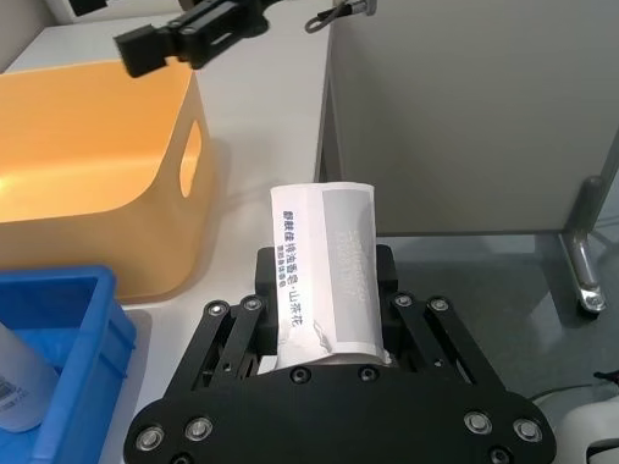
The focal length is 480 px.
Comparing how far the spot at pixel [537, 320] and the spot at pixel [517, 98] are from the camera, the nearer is the spot at pixel [517, 98].
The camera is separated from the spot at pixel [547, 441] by 103 millimeters.
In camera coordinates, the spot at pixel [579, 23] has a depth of 797 millimeters.
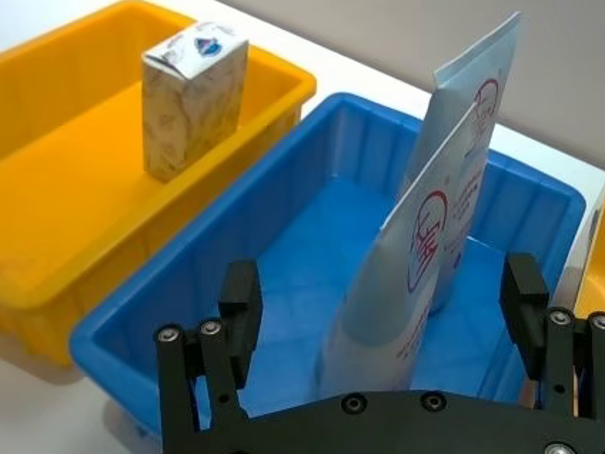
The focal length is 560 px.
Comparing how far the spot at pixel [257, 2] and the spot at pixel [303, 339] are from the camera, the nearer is the spot at pixel [303, 339].
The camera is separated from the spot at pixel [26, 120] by 421 millimeters.
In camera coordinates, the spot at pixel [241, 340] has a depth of 157 millimeters.
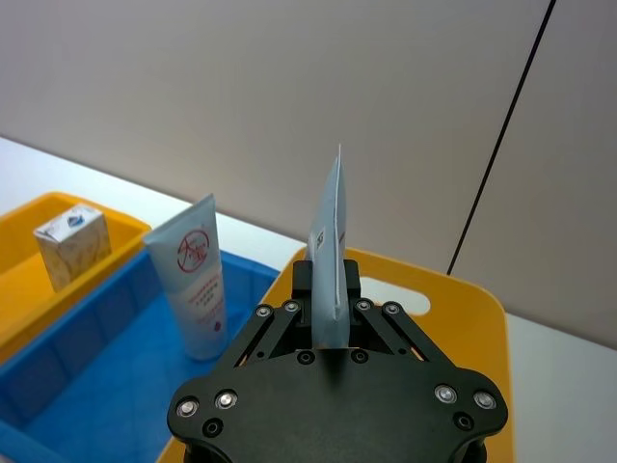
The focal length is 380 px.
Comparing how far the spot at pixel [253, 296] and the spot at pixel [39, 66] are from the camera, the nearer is the spot at pixel [253, 296].
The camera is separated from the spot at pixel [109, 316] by 395 millimeters.
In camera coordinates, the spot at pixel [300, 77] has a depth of 393 millimeters.
